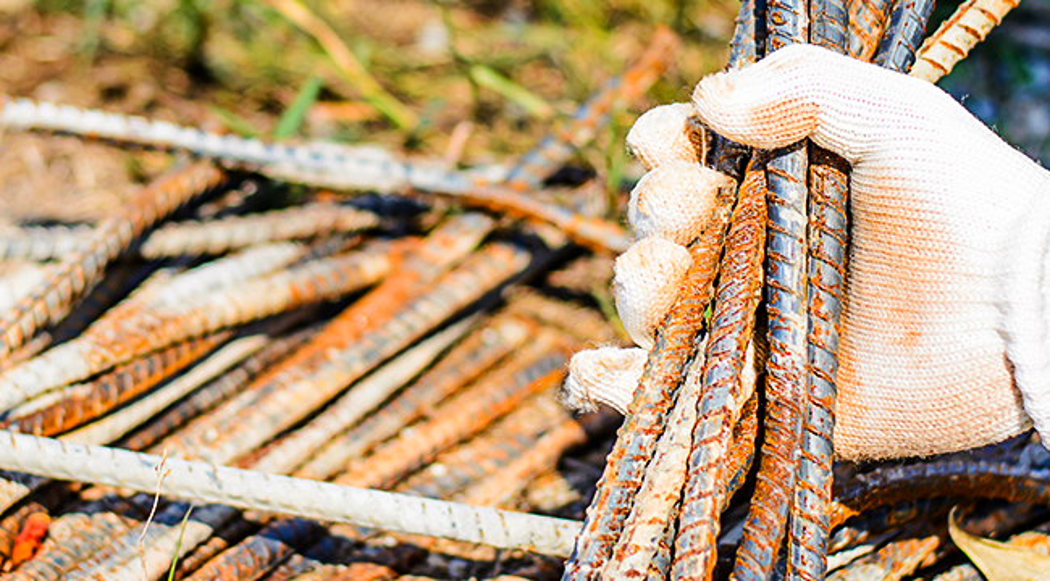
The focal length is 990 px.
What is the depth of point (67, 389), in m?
0.387
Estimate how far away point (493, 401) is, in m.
0.455
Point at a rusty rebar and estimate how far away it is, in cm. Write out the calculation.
Location: (343, 360)
Edge pixels: (188, 457), (520, 250)
Size in pixels = sqrt((520 - 188)**2 + (457 - 250)**2) = 391 px
Real size ~ 17.0 cm
Depth = focal length * real size / size in pixels = 990 * 17.0 / 391 = 43.0 cm
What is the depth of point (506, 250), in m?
0.498
